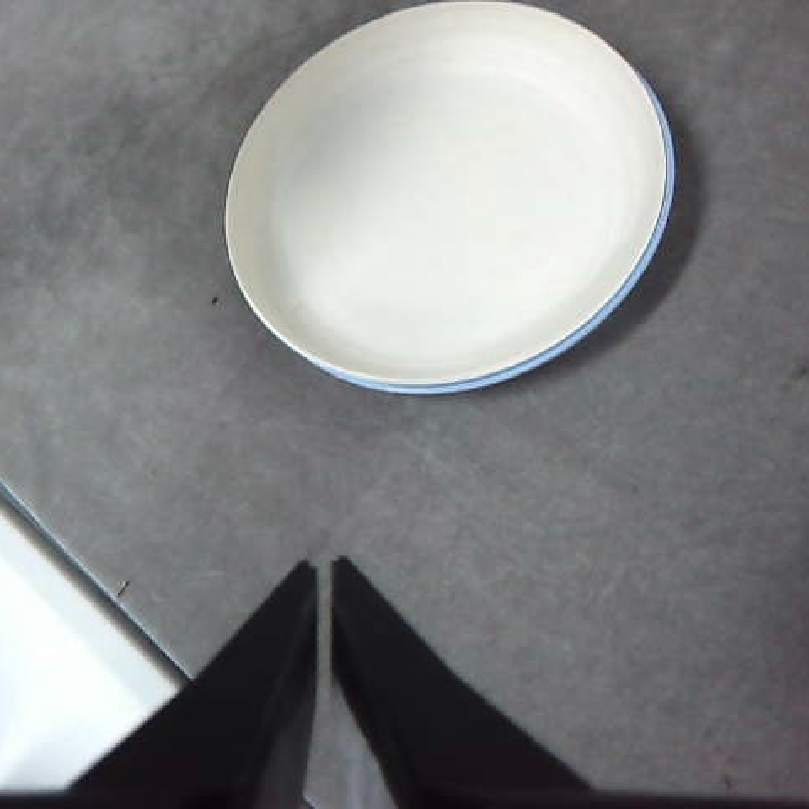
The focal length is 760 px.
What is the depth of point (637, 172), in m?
0.33
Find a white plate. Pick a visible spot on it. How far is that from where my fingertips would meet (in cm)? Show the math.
Where the fingertips would meet: pixel (326, 584), depth ≈ 12.3 cm
White plate: pixel (450, 187), depth ≈ 38.2 cm
Ahead = object depth − fingertip depth = 38.2 − 12.3 = 25.9 cm
Right of the fingertips ≈ 6.5 cm
Down from the fingertips ≈ -13.7 cm
Total distance = √(ahead² + right² + down²) = √(25.9² + 6.5² + (-13.7)²) = 30.0 cm
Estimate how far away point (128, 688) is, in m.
0.35
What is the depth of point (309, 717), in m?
0.11
